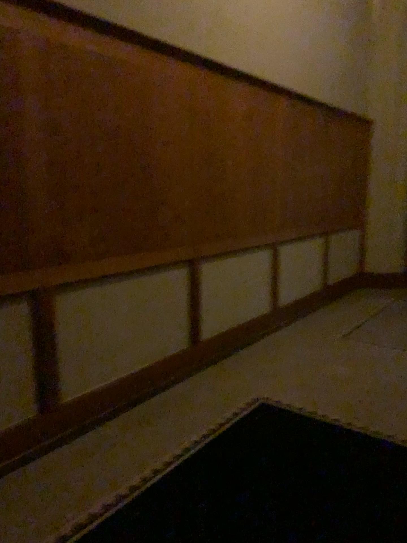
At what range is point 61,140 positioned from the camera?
7.42ft

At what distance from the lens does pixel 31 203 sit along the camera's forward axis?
2168mm

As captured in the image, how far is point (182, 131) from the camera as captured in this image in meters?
2.97

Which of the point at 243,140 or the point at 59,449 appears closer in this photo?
the point at 59,449

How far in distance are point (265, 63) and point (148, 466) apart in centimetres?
308

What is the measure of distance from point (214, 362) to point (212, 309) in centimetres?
41

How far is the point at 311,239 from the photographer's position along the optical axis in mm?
4707

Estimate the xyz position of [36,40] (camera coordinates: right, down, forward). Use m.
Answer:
(-0.77, -1.04, 2.09)

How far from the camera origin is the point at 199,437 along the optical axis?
97.4 inches

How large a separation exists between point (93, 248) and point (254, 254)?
5.65 ft

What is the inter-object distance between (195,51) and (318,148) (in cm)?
202

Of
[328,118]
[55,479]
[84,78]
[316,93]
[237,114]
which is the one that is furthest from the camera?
[328,118]

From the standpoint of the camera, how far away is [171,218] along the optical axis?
2979 mm

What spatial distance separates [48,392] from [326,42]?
164 inches

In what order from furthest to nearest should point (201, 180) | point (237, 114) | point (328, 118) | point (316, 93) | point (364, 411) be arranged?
point (328, 118), point (316, 93), point (237, 114), point (201, 180), point (364, 411)

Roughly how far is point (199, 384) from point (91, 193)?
59.7 inches

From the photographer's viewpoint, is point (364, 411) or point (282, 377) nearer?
point (364, 411)

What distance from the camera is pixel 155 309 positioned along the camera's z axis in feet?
9.78

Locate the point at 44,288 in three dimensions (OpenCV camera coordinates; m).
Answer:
(-0.80, 0.12, 2.29)

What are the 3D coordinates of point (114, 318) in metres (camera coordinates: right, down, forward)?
(-0.52, 0.31, 2.70)

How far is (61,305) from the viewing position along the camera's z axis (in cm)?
238

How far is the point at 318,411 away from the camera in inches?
109

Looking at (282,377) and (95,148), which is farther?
(282,377)
